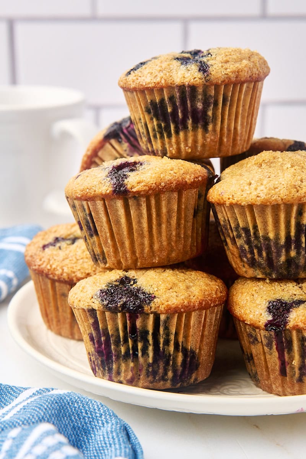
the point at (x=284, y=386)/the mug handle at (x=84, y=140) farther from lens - the mug handle at (x=84, y=140)
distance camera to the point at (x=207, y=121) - 39.2 centimeters
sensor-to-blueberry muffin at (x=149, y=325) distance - 36.6 centimeters
